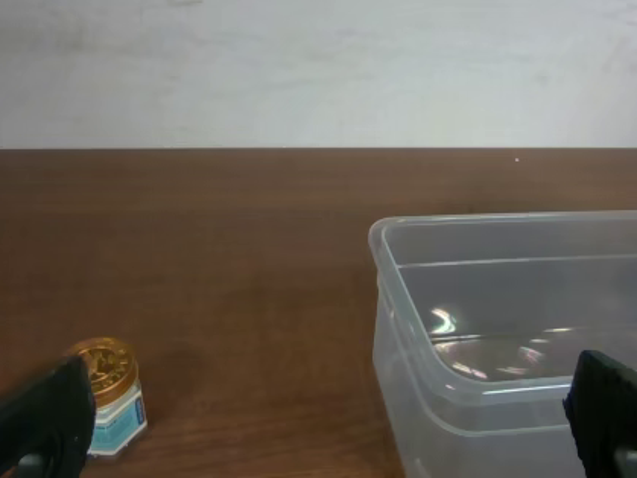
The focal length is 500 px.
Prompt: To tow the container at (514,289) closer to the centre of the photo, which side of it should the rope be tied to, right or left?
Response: Left

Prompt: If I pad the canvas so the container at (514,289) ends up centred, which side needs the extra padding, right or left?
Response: Right

